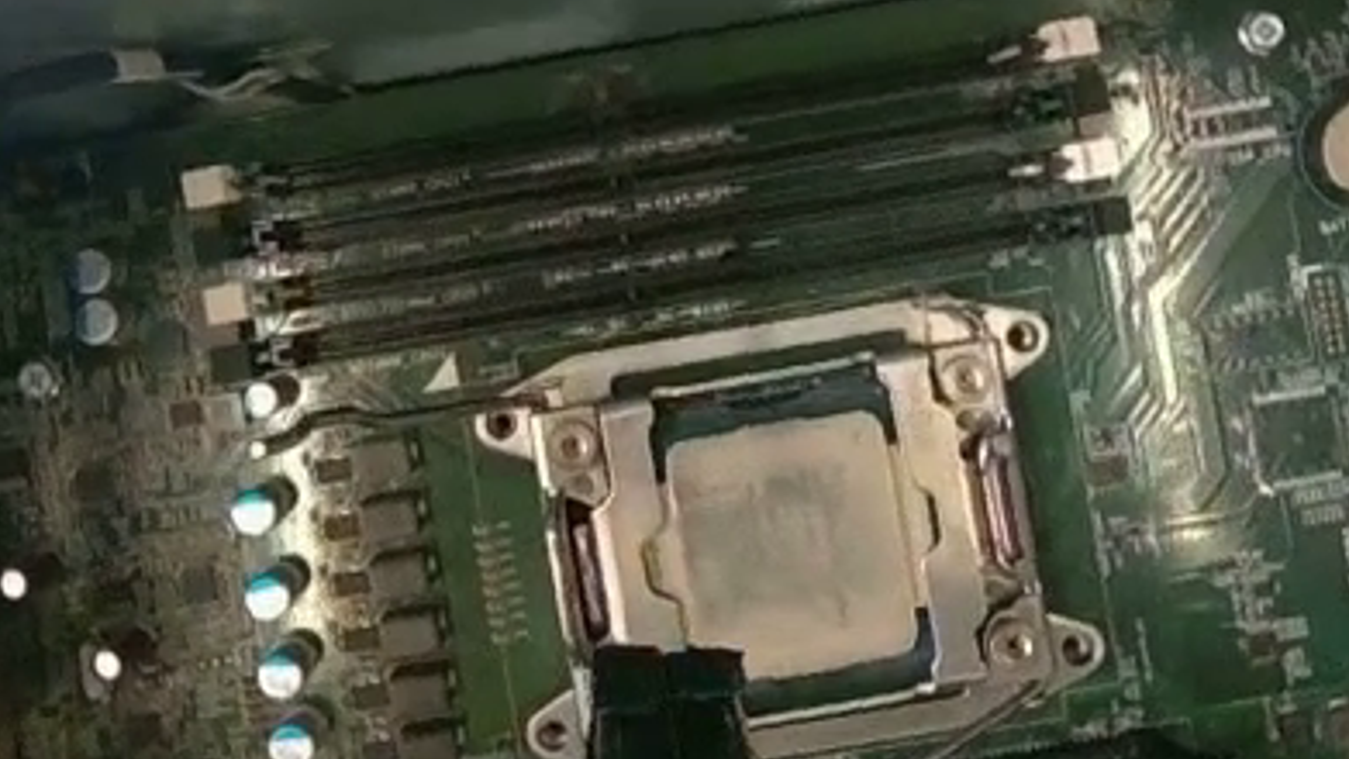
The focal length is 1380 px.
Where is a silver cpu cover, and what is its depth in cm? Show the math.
Location: (795, 495)
Edge pixels: (561, 583), (1027, 504)
Apparent size = sqrt((1027 - 561)**2 + (583 - 504)**2) = 473 px
Real size ~ 8.2 cm
Depth = focal length * real size / apparent size = 1380 * 8.2 / 473 = 23.9 cm
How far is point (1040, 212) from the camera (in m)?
0.241
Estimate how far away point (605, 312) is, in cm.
24.4
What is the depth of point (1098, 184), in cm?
24.2
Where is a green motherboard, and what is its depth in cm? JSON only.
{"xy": [188, 474], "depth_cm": 24.7}
